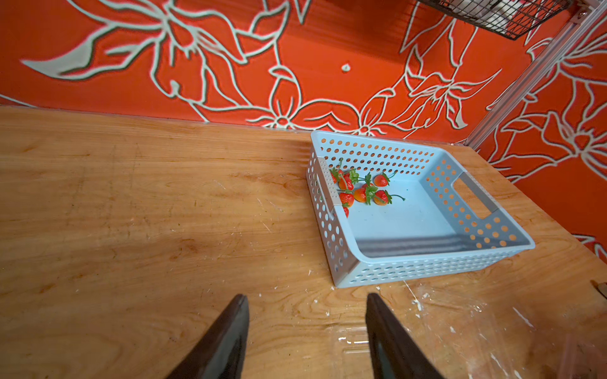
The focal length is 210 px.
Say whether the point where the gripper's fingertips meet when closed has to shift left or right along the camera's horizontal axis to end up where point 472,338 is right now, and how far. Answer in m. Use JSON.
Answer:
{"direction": "right", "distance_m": 0.207}

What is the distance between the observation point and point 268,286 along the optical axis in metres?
0.240

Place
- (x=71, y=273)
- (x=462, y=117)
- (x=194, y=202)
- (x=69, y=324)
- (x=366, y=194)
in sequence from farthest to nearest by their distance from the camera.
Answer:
(x=462, y=117) → (x=366, y=194) → (x=194, y=202) → (x=71, y=273) → (x=69, y=324)

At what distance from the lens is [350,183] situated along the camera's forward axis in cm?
37.9

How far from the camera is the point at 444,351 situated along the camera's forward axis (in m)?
0.244

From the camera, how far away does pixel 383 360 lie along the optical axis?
7.6cm

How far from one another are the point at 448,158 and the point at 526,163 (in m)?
0.431

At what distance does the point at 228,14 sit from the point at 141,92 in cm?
19.6

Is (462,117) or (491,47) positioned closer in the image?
(491,47)

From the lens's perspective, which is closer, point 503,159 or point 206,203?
point 206,203

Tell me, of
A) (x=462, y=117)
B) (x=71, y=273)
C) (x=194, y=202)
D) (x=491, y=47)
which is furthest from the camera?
(x=462, y=117)

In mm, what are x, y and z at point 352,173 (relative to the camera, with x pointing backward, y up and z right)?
(-388, 18, 85)

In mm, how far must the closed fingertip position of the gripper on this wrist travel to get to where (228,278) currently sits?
171

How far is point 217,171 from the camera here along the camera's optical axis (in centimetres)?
33.6

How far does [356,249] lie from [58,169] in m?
0.374

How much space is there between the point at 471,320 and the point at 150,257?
402mm

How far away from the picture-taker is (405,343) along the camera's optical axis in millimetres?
67

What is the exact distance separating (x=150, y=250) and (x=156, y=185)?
9.2cm

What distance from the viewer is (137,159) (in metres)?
0.310

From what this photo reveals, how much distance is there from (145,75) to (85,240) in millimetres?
266

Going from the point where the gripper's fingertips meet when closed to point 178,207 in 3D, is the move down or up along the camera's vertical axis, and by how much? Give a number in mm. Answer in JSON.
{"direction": "up", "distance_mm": 21}

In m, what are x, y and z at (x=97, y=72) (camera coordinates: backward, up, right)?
(-0.334, 0.164, -0.330)

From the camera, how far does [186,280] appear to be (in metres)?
0.222

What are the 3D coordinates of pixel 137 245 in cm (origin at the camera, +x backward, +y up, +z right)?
(-23.3, -6.3, -18.6)

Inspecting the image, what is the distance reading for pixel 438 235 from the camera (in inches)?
14.62

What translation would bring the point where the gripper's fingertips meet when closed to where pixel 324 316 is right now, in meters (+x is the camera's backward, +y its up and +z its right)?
(-0.140, -0.087, 0.020)
